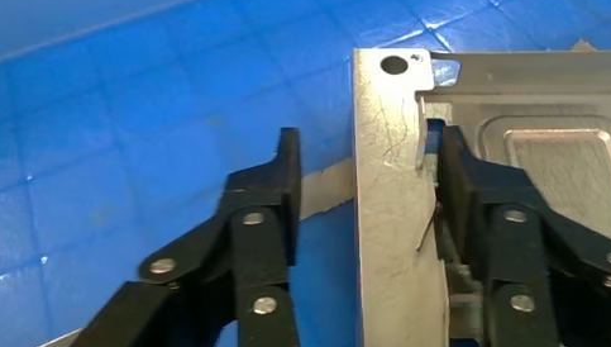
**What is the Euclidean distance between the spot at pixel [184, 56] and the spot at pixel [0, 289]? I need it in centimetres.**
Approx. 13.3 centimetres

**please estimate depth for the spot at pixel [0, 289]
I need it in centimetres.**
Approx. 21.6 centimetres

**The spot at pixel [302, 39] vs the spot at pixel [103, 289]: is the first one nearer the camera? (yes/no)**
No

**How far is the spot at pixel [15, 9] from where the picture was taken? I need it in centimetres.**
Approx. 27.1 centimetres

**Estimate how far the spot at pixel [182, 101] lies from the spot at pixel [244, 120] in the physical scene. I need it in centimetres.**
Approx. 3.4 centimetres

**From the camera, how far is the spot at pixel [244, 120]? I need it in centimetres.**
Approx. 25.3 centimetres

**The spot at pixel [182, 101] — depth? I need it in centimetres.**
Approx. 26.3 centimetres

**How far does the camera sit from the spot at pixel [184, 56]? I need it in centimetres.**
Approx. 28.1 centimetres

